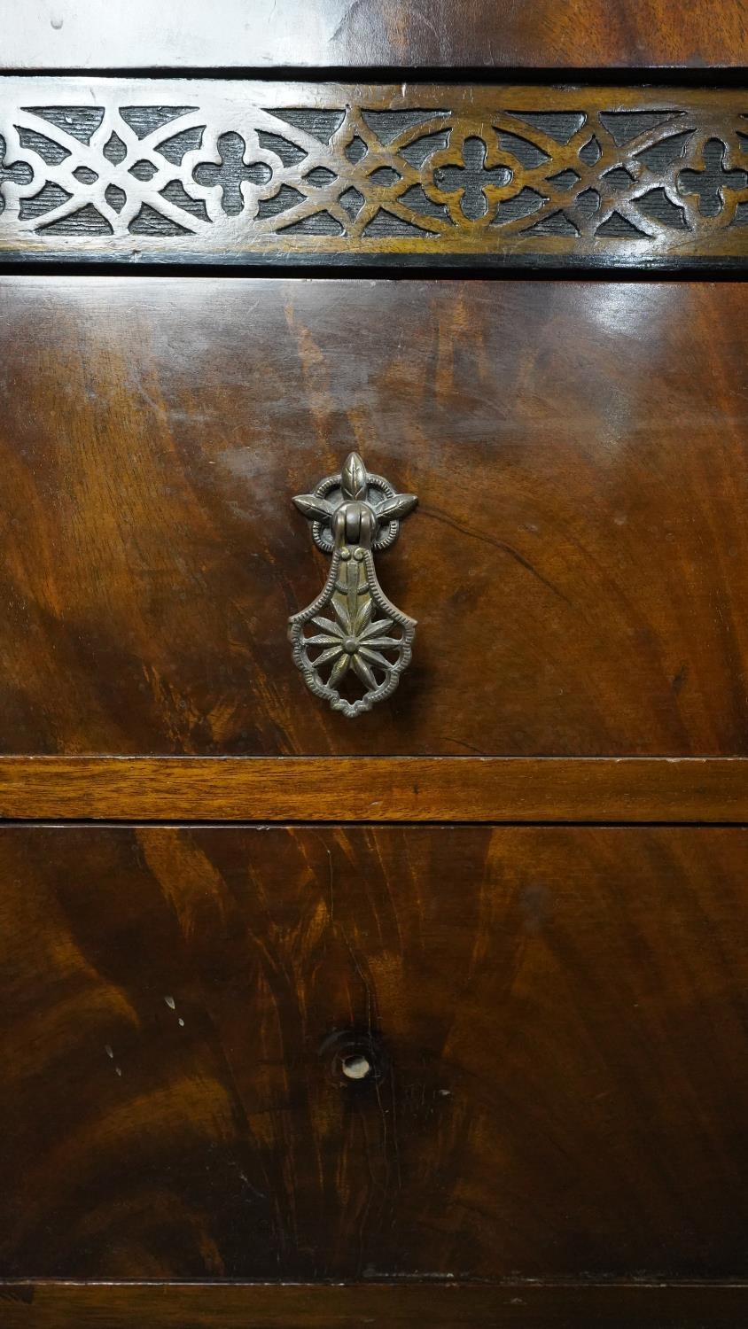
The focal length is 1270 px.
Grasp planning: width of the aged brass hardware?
around 38 mm
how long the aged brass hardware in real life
around 85 mm
